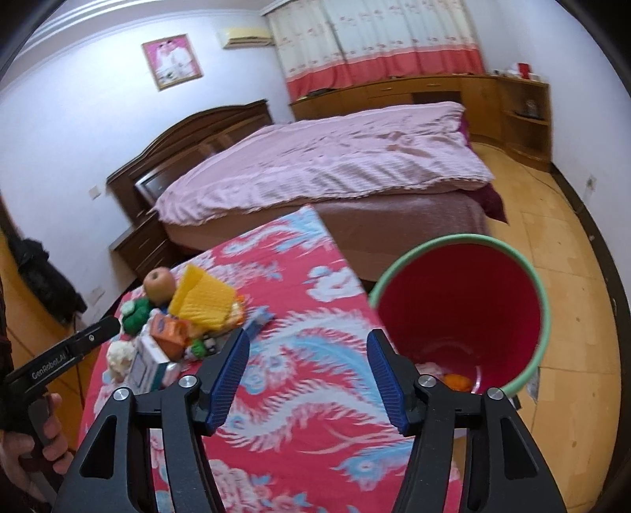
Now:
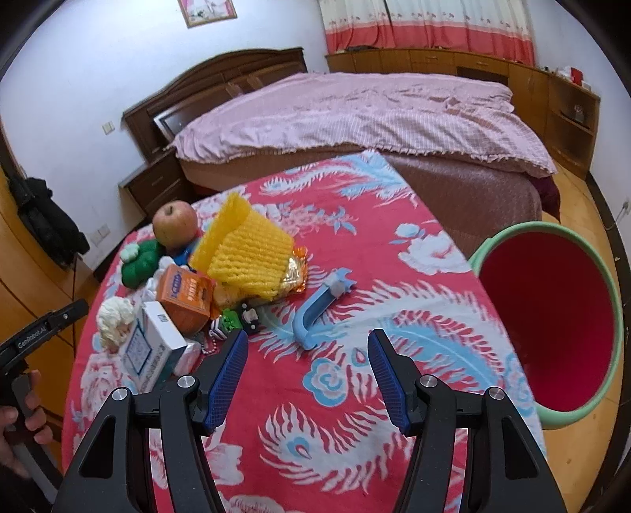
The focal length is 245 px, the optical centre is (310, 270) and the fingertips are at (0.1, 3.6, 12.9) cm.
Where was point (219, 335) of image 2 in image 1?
[191, 357]
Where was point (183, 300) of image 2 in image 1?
[166, 335]
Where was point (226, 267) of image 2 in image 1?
[190, 311]
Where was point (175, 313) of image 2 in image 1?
[161, 343]
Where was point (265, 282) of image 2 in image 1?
[214, 319]
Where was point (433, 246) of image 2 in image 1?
[334, 280]
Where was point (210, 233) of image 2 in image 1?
[179, 290]
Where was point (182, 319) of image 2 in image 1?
[166, 348]
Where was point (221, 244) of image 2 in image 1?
[186, 297]
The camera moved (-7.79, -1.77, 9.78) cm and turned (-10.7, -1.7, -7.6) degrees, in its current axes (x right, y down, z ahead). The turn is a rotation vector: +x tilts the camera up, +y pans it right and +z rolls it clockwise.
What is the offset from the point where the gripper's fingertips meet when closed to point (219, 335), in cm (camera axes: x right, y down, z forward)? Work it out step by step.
Same point in image 1: (191, 357)
Lens distortion: too large to triangulate
Depth: about 19.9 cm
Right of the camera: about -8.0 cm
Down from the camera: about 5.7 cm
From the fingertips = (right, down, depth) - fingertips = (-8.0, 5.7, 19.9) - (0.1, 3.6, 12.9) = (-8.1, 2.1, 7.0) cm
Is that point where the fingertips would close? no
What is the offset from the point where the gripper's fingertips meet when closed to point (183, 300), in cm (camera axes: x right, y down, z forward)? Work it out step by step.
Same point in image 1: (166, 335)
Lens distortion: too large to triangulate
Depth: about 19.1 cm
Right of the camera: about -11.1 cm
Down from the camera: about 2.6 cm
From the fingertips = (right, down, depth) - fingertips = (-11.1, 2.6, 19.1) - (0.1, 3.6, 12.9) = (-11.2, -1.0, 6.2) cm
Is that point where the fingertips would close? no
